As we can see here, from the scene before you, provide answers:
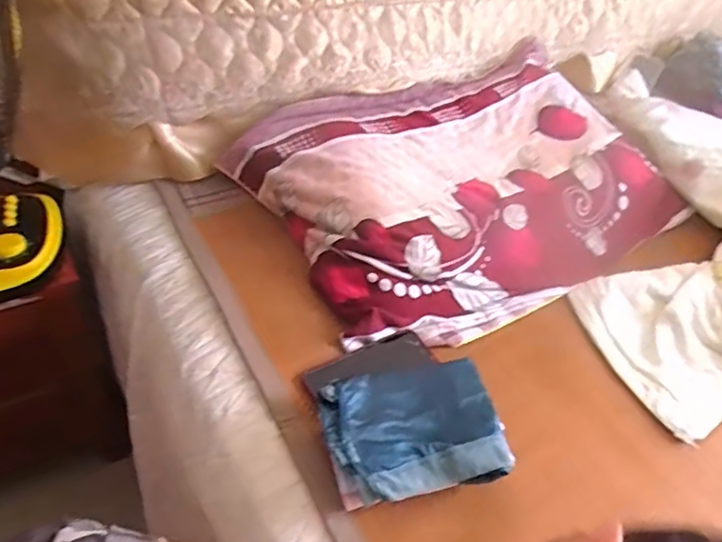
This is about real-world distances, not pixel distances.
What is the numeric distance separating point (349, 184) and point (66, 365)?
537mm

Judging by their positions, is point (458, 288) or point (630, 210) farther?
point (630, 210)

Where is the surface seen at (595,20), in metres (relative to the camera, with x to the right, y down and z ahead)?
(0.477, -0.508, 1.150)

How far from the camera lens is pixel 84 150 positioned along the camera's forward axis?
84.9 cm

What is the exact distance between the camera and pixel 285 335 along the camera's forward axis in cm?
70.3

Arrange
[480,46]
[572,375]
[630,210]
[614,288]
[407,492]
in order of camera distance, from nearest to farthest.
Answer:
[407,492], [572,375], [614,288], [630,210], [480,46]

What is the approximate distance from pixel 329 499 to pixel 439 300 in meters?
0.29

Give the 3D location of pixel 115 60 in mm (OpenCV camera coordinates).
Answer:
(-318, -273, 748)

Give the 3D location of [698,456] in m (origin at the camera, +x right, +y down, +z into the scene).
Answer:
(0.381, 0.209, 0.632)

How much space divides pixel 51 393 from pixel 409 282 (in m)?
0.61

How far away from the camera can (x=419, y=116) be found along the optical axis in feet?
3.04

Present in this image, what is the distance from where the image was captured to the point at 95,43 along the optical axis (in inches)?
28.24

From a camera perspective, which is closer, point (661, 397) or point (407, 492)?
point (407, 492)

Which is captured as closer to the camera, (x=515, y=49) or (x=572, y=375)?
(x=572, y=375)

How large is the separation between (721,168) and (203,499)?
90.5 cm

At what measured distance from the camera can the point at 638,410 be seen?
2.211 ft

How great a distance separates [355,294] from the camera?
725mm

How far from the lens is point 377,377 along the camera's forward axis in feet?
2.09

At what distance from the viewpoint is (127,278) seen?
774 millimetres

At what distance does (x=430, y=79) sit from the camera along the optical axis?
0.96m

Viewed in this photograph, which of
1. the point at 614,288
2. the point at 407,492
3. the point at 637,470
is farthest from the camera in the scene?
the point at 614,288

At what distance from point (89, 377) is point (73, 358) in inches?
2.16

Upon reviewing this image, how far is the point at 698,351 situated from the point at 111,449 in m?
0.97
